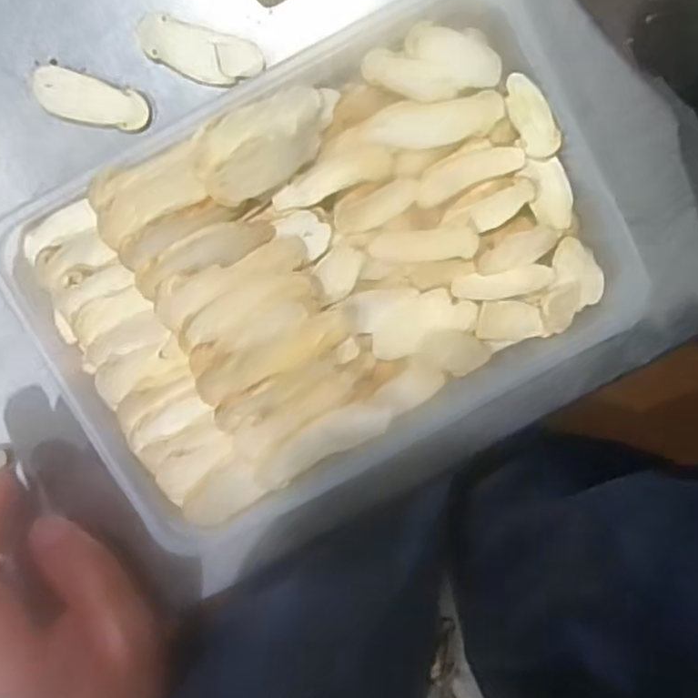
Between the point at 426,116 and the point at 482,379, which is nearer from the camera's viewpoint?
the point at 426,116

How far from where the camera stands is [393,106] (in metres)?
0.272

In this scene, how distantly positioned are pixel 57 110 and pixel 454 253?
17.3 cm

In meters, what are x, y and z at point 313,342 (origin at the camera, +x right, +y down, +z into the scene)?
(-0.014, -0.003, 0.275)

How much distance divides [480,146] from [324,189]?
6.7 centimetres

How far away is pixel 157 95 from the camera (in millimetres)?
277

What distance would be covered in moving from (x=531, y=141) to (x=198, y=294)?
14.9 centimetres

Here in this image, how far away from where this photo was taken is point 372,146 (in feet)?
0.894

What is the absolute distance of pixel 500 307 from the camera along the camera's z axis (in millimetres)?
288

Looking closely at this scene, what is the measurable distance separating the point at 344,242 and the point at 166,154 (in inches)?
3.06

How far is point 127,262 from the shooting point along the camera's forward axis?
0.860 ft

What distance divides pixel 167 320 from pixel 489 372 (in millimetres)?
137

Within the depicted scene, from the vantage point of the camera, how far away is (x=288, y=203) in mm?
273

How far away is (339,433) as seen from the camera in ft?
0.950

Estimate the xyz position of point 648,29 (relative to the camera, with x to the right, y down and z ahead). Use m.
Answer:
(0.131, -0.140, 0.285)

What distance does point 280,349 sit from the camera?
0.273 m

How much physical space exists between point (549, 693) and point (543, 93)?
0.208 meters

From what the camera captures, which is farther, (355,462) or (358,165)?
(355,462)

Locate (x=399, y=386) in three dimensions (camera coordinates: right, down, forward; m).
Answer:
(0.021, 0.015, 0.292)

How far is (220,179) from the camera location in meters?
0.258

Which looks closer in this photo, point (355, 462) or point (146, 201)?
point (146, 201)
